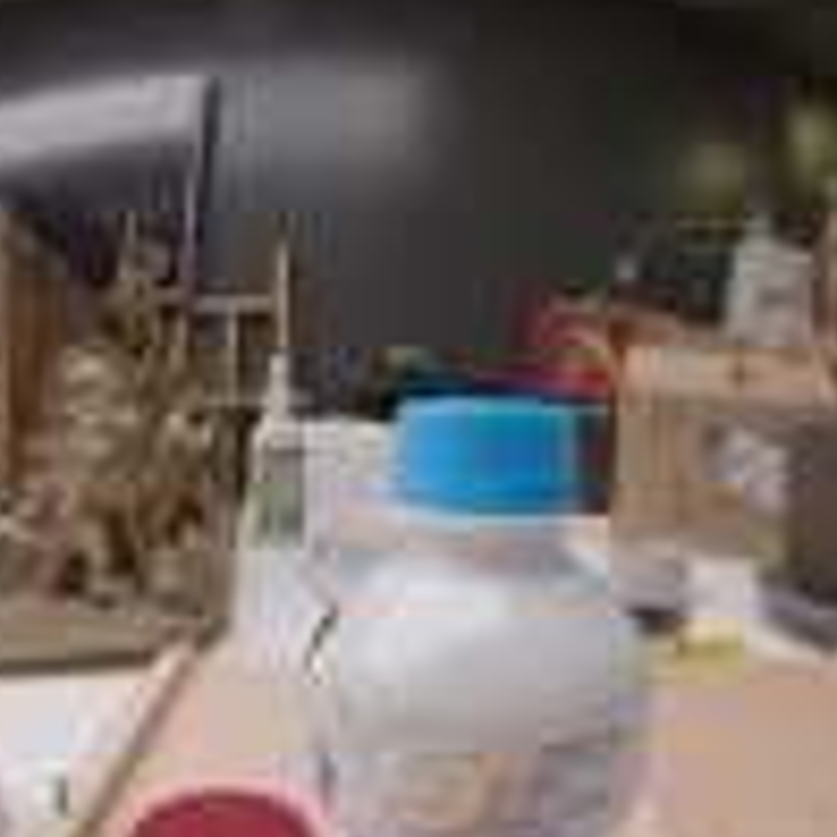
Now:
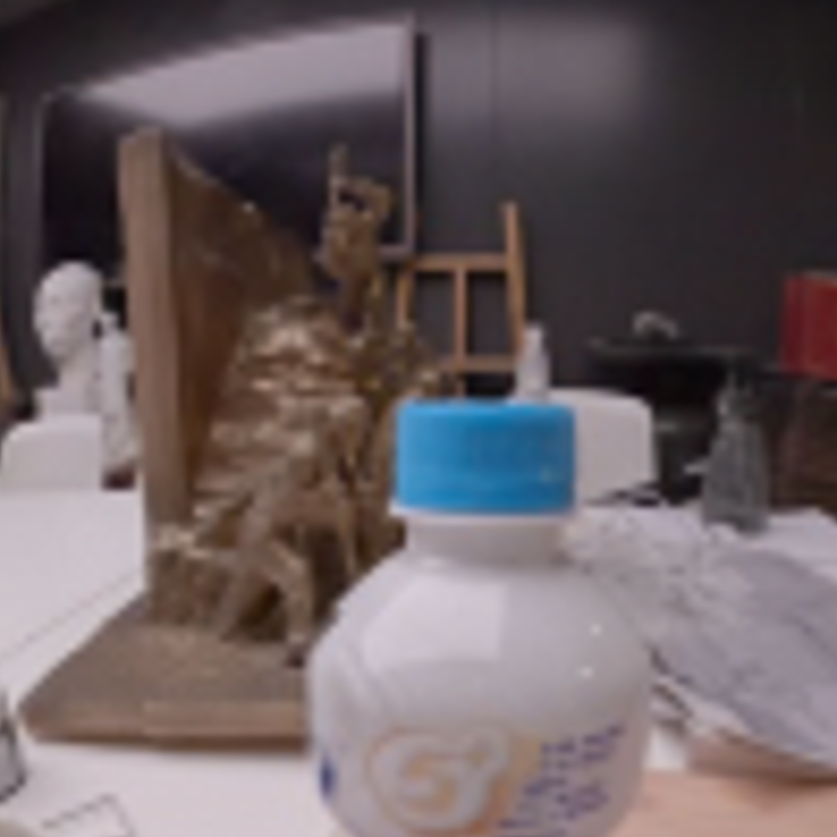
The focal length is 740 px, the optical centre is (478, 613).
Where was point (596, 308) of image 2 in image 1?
[358, 344]
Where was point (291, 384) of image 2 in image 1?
[89, 405]
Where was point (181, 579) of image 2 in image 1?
[9, 557]
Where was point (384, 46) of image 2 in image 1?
[180, 95]
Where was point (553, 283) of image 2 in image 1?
[319, 321]
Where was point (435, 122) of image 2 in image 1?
[220, 168]
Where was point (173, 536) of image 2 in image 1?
[2, 524]
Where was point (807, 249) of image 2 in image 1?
[559, 279]
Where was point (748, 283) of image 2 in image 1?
[501, 313]
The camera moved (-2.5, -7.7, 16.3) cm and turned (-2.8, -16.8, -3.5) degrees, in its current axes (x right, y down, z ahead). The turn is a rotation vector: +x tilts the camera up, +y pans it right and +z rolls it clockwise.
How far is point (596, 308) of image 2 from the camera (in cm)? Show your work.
Same point in image 1: (358, 344)
Lens distortion: too large to triangulate
Depth by eye ~ 220.6 cm
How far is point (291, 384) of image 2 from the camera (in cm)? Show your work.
Same point in image 1: (89, 405)
Lens distortion: too large to triangulate
Depth by eye ~ 53.9 cm
